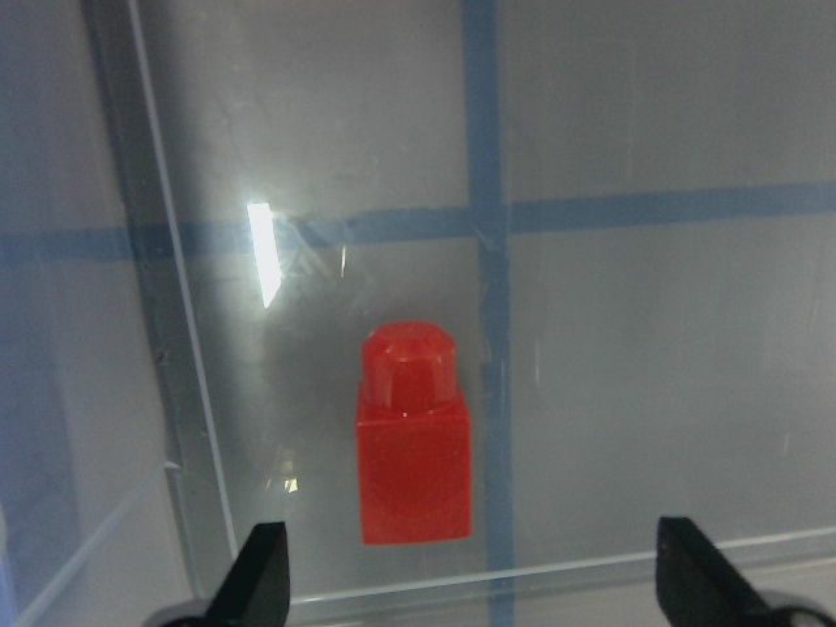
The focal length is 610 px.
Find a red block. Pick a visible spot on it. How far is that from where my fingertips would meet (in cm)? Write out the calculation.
Where the fingertips would meet: at (468, 533), depth ~ 16.0 cm
Red block: at (413, 417), depth ~ 16.0 cm
Forward = object depth - fingertip depth = 16.0 - 16.0 = 0.0 cm
Right of the fingertips ~ -1.5 cm
Down from the fingertips ~ -3.1 cm
Straight-line distance = sqrt(forward**2 + right**2 + down**2) = sqrt(0.0**2 + (-1.5)**2 + (-3.1)**2) = 3.4 cm
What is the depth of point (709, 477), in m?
0.216
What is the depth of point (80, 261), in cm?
16.0
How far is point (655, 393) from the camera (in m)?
0.205
